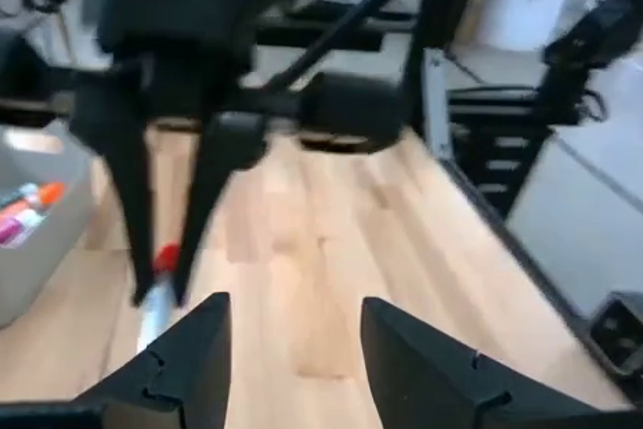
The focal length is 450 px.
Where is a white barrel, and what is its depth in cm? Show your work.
Pixel: (523, 6)
Edge pixels: (480, 17), (557, 17)
Span in pixels = 557 − 480 = 77 px
Actual span ≈ 52.3 cm
Depth = focal length × actual span / span in pixels = 450 × 52.3 / 77 = 305.6 cm
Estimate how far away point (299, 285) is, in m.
0.383
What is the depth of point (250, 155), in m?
0.178
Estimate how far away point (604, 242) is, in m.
1.777
